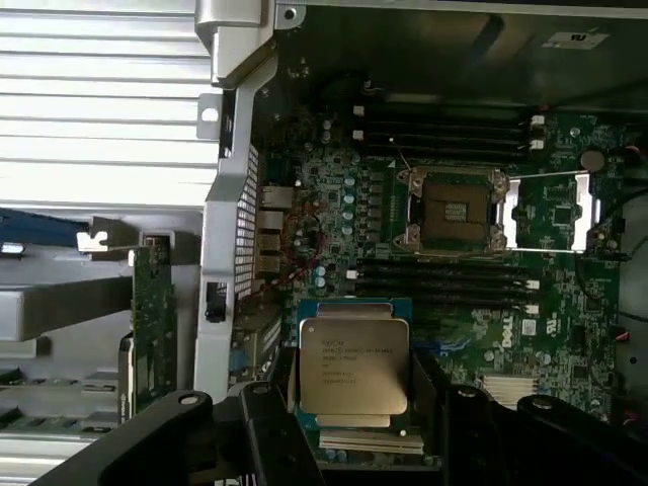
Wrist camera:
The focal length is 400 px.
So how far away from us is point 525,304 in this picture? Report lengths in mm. 339 millimetres
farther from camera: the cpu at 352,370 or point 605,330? Point 605,330
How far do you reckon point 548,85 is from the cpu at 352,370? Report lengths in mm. 283 millimetres
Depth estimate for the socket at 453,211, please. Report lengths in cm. 34.3 centimetres
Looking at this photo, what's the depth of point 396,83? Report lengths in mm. 321 millimetres
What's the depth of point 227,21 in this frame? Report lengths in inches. 7.8 inches
